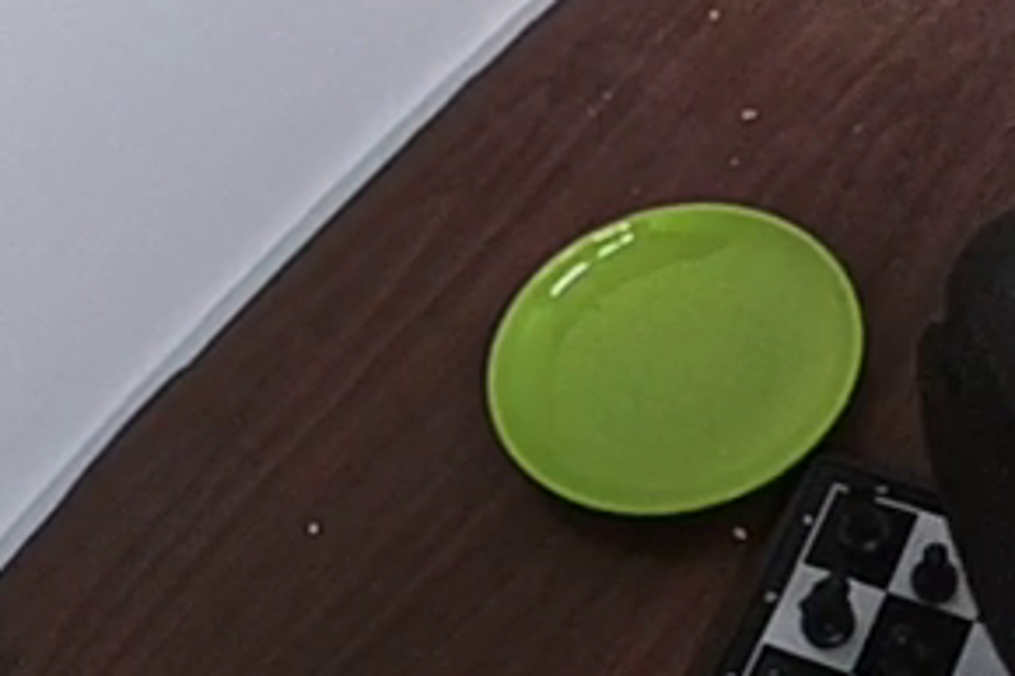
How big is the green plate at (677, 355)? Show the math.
Real size: about 15.1 cm
Opposite edges: (488, 360), (862, 360)
Apparent size = 862 - 488 = 374 px
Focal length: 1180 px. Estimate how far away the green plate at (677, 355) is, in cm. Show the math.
Depth = focal length * real size / apparent size = 1180 * 15.1 / 374 = 47.6 cm
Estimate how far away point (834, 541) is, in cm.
39.3
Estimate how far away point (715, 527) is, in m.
0.43
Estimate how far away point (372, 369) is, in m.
0.53
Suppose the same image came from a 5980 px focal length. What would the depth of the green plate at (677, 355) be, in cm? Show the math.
Depth = focal length * real size / apparent size = 5980 * 15.1 / 374 = 241.4 cm
